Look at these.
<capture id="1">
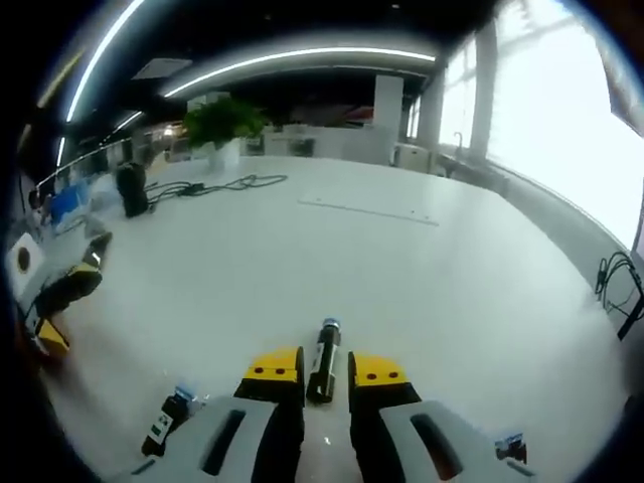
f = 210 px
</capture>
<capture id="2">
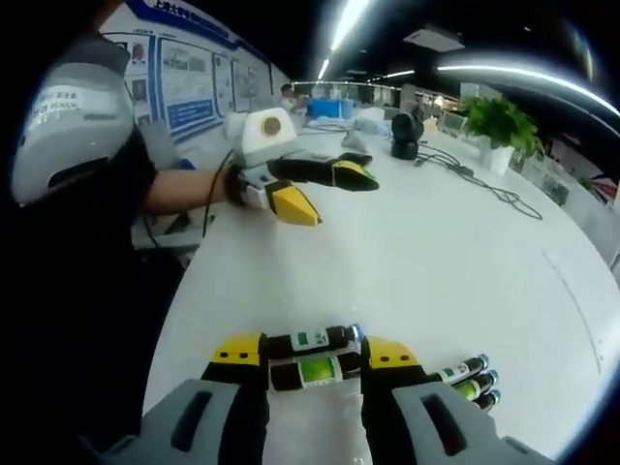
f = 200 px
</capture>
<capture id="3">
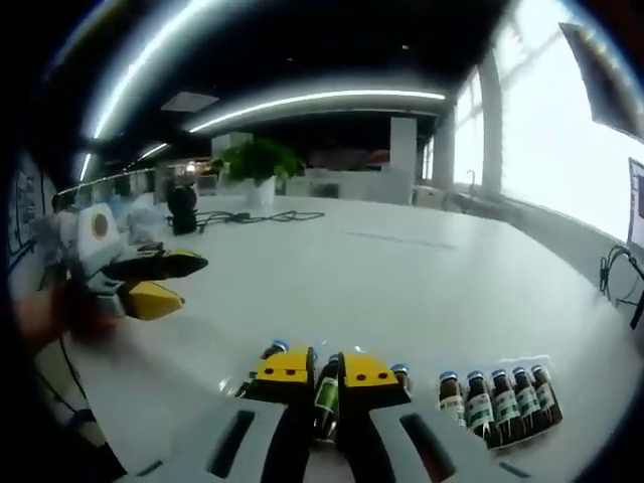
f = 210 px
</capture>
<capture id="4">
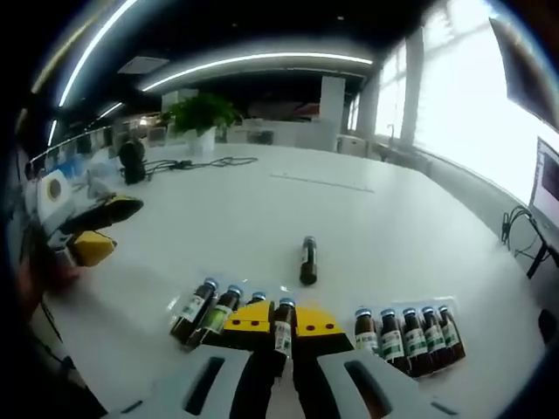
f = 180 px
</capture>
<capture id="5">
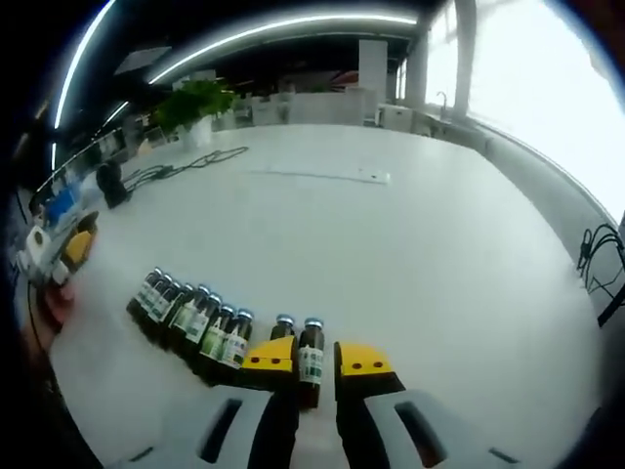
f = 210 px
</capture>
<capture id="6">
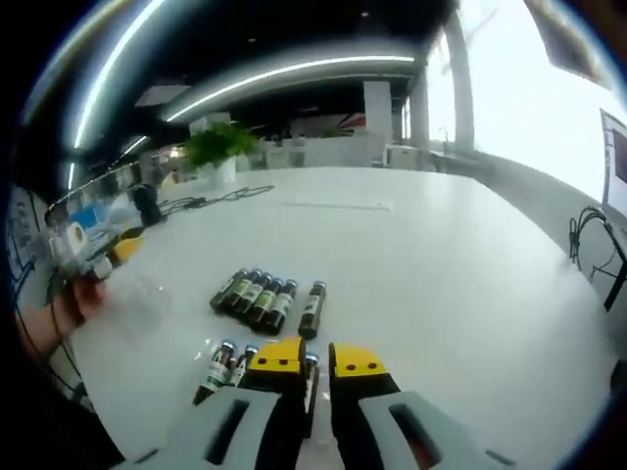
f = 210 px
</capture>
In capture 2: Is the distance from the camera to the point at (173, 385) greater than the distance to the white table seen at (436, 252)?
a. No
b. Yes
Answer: a
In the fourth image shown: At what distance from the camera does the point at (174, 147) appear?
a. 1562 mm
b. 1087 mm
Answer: b
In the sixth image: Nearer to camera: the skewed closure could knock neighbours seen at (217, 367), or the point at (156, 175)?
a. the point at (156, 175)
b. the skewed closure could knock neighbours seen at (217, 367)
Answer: b
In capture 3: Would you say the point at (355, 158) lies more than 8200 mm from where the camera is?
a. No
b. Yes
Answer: a
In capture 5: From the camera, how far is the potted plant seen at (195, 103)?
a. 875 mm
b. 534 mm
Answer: b
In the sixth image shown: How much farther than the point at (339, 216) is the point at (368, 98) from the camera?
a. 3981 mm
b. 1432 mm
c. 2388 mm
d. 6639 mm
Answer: a
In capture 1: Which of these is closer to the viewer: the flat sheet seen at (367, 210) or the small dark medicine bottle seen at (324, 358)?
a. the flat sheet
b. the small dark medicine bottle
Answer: b
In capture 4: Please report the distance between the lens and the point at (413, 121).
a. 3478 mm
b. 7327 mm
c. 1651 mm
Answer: c
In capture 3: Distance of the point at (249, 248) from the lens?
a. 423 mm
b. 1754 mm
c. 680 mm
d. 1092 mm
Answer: a
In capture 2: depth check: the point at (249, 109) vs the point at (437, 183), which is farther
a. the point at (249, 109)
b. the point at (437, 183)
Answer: a
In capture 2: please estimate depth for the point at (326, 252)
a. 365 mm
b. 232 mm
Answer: b
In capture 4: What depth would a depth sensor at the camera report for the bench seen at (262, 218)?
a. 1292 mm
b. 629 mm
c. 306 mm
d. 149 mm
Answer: c
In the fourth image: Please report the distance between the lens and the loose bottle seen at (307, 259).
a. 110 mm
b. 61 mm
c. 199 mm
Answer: c
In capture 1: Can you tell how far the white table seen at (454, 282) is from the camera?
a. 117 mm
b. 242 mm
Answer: b
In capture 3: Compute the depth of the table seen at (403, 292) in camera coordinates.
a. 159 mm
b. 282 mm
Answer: b
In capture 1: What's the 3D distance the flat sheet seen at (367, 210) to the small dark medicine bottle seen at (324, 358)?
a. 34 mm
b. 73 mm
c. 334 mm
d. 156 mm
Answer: c
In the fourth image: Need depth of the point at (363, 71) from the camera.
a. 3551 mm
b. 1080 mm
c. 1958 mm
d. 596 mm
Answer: a
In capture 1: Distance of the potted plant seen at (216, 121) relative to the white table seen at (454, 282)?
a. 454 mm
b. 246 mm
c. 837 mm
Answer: c
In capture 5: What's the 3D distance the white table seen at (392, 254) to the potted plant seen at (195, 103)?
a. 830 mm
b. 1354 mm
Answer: a
